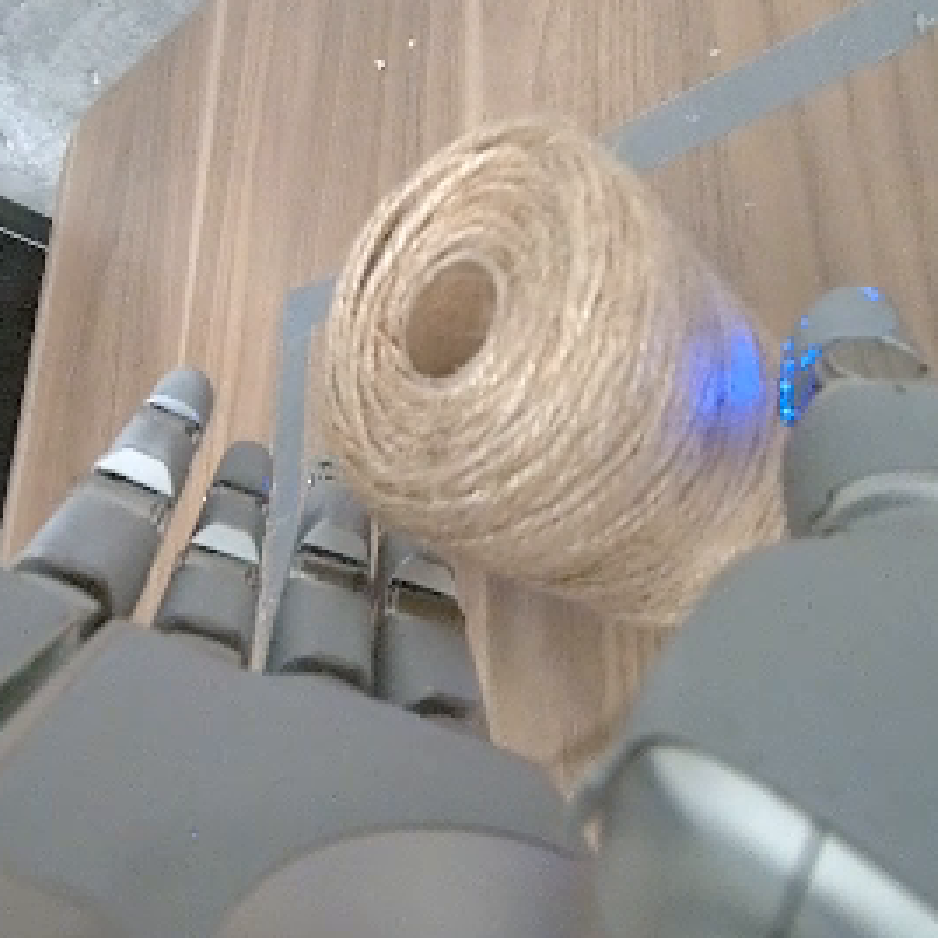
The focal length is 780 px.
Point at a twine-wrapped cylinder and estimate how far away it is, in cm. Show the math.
Position in the image: (551, 428)
Edges: (396, 523), (702, 262)
Size in the image = √((702 − 396)² + (523 − 262)²) = 402 px
Actual size ≈ 6.1 cm
Depth = focal length × actual size ÷ size in the image = 780 × 6.1 ÷ 402 = 11.8 cm
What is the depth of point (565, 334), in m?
0.112
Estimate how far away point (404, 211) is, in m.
0.141
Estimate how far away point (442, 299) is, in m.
0.134
